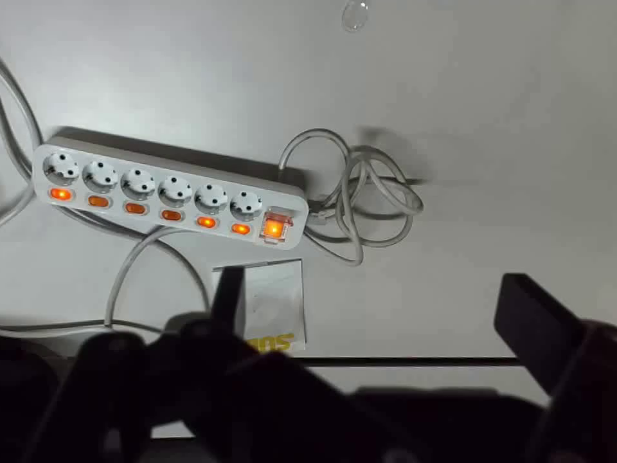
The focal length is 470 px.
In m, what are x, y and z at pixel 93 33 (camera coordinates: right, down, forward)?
(-0.228, -0.210, 0.492)

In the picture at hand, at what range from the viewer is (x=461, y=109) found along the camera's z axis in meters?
0.596

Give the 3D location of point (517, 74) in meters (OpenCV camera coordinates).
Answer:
(0.253, -0.190, 0.588)

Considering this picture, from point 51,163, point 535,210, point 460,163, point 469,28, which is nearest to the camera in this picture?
point 51,163

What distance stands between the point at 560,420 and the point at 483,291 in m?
0.697

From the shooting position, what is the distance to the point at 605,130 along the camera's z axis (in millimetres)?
643

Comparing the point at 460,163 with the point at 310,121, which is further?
the point at 460,163

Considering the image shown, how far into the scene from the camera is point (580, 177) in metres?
0.670

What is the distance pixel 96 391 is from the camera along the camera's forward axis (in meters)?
0.089

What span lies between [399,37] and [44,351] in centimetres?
63.1

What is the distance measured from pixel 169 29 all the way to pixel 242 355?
0.487 m

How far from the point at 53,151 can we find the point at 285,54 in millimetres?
279

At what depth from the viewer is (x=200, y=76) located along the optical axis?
0.528 meters

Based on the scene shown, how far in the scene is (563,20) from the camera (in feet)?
1.857

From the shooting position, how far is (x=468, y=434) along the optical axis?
86mm

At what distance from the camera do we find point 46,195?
52.5 cm

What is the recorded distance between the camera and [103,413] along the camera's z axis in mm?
84

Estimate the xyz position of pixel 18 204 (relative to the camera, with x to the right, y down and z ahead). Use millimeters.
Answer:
(-340, -31, 536)

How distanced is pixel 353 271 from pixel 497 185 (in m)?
0.228

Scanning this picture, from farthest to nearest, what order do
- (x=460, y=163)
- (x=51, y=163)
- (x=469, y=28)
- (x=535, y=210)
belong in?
(x=535, y=210) > (x=460, y=163) > (x=469, y=28) > (x=51, y=163)

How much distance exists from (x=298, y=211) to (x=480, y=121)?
0.260 metres

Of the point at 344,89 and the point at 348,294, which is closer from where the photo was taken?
the point at 344,89

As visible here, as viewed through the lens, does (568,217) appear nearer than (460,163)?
No
